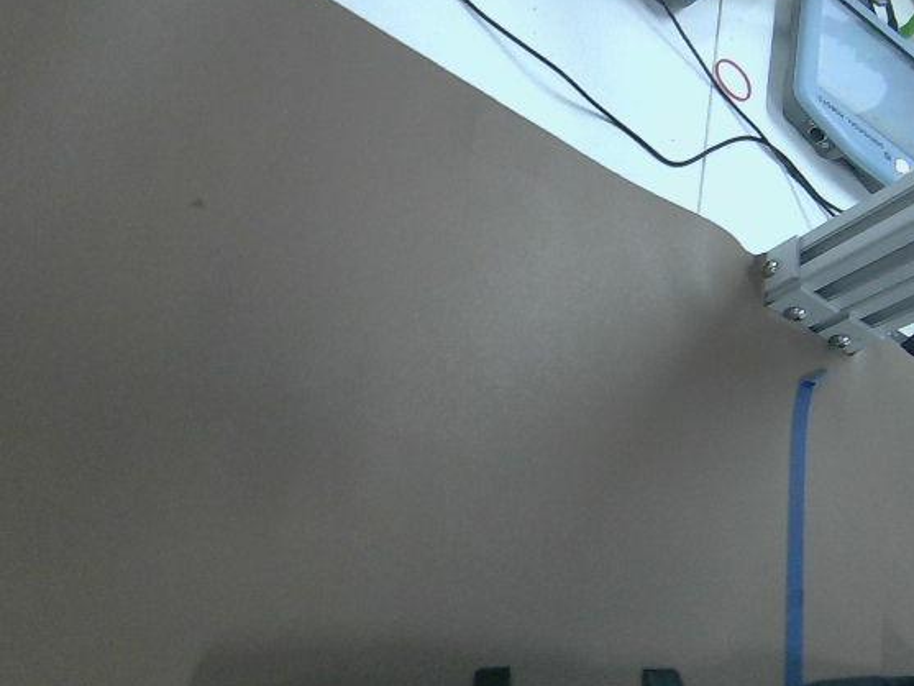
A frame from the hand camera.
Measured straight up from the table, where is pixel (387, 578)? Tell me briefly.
It's 0.00 metres up.
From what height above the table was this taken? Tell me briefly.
It's 0.24 metres up.
